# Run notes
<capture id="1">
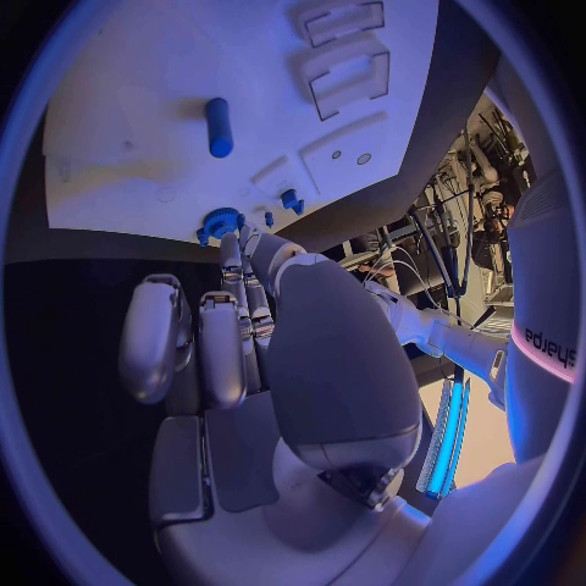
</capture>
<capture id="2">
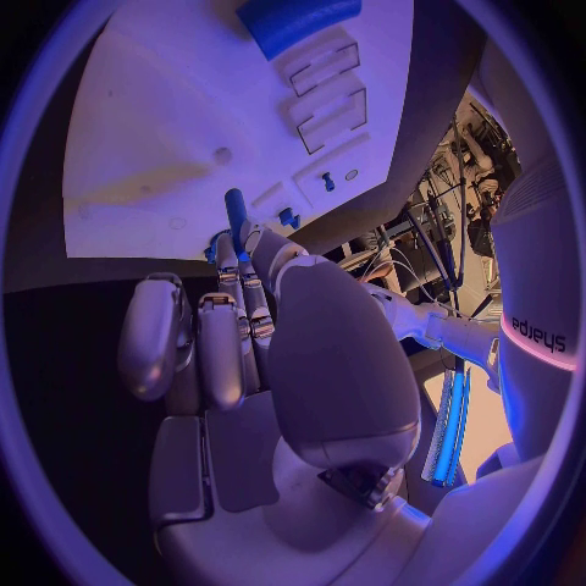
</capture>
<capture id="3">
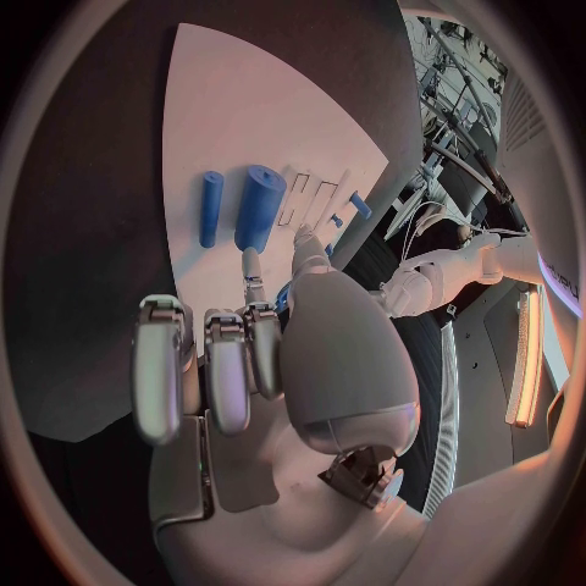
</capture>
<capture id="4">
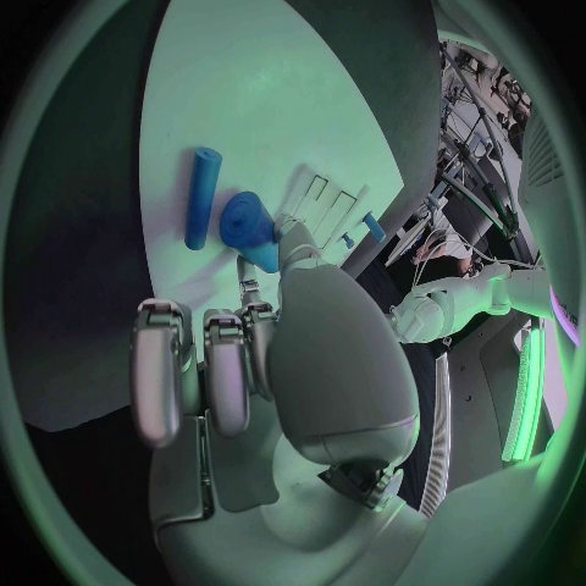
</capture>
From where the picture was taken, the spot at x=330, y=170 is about 13 cm away.
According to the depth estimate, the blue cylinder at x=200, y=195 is 7 cm from the camera.
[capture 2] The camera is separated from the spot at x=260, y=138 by 13 cm.
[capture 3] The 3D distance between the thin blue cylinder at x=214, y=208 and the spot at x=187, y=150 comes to 4 cm.
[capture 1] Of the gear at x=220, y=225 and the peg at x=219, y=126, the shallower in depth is the peg.
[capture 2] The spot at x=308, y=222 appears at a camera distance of 35 cm.
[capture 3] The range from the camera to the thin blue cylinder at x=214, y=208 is 11 cm.
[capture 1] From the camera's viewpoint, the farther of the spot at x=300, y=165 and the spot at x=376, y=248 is the spot at x=376, y=248.
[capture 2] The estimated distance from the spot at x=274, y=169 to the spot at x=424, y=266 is 162 cm.
